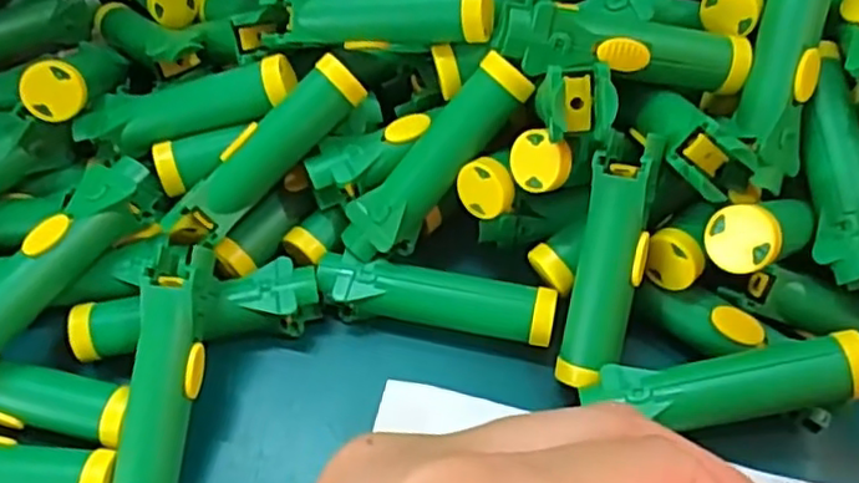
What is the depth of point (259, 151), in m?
0.245
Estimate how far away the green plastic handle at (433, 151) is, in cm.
25.3
